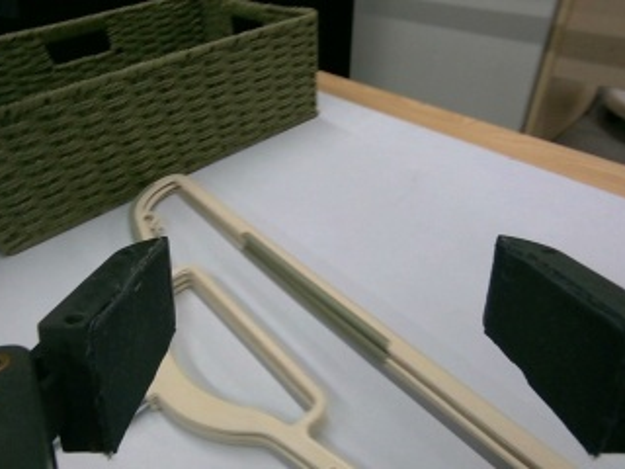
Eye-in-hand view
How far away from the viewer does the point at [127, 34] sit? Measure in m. Approximately 0.567 metres.
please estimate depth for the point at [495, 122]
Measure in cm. The point at [495, 122] sits about 150.2 centimetres away.
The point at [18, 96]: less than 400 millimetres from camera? nope
